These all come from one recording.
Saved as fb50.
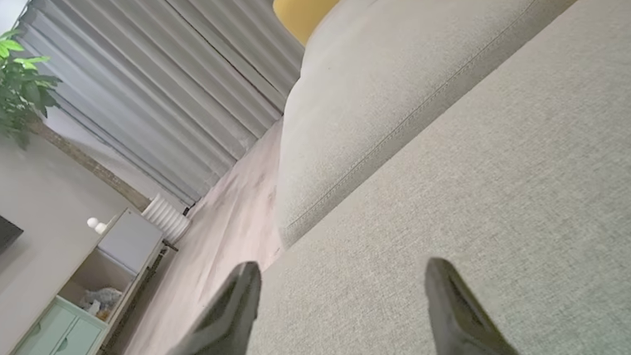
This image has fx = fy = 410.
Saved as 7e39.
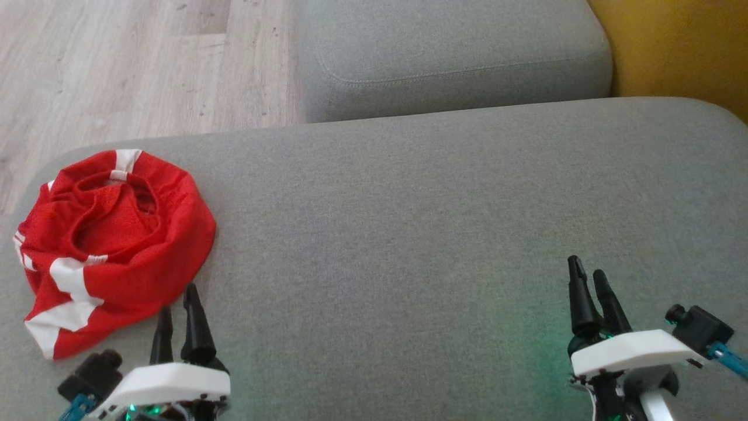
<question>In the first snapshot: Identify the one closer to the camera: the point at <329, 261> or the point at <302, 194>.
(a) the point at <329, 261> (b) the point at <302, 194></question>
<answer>a</answer>
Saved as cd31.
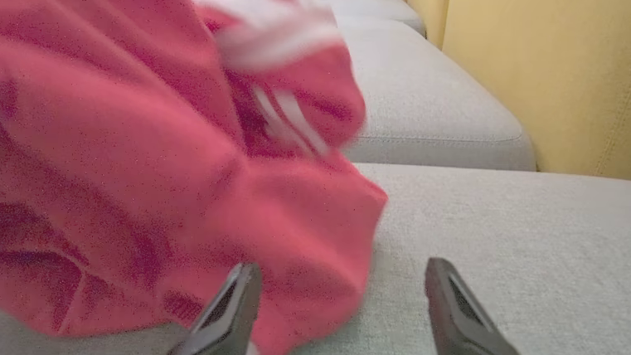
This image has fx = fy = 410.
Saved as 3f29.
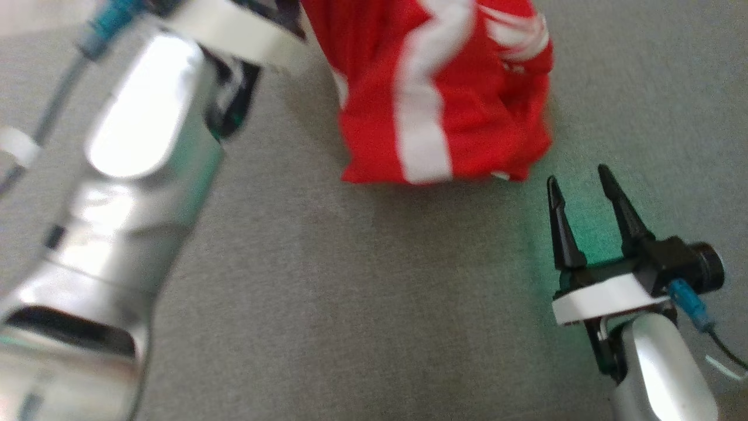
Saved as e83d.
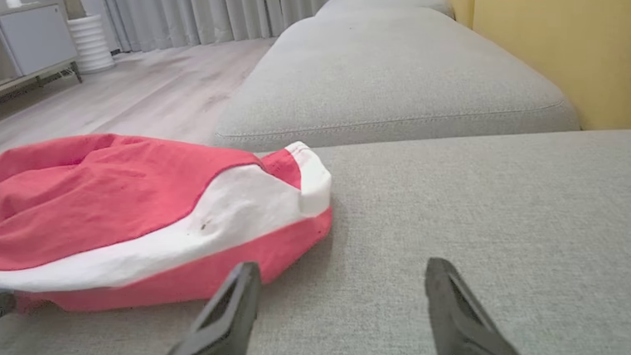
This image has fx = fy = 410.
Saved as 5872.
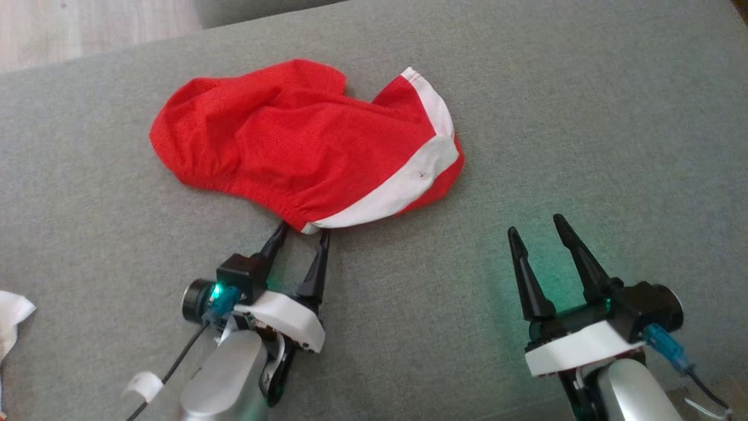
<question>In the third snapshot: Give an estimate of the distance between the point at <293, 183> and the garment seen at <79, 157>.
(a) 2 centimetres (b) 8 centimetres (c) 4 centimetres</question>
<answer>b</answer>
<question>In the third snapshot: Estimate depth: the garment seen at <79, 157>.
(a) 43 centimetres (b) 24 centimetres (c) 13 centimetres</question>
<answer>c</answer>
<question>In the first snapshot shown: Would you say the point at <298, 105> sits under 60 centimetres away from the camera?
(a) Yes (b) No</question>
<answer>b</answer>
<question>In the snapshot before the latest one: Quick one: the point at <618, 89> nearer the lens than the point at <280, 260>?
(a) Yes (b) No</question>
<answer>b</answer>
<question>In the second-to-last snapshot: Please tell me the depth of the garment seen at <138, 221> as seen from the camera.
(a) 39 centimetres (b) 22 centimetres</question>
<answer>b</answer>
